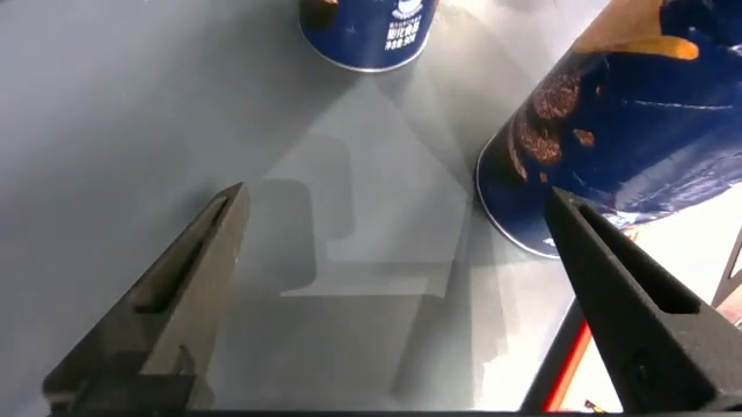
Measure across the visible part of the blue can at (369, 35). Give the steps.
Real span: about 5.7 cm
Edges: (304, 35), (427, 35)
Apparent span = 427 - 304 = 123 px
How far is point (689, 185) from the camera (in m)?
0.098
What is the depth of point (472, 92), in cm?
18.0
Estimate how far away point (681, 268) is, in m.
0.158
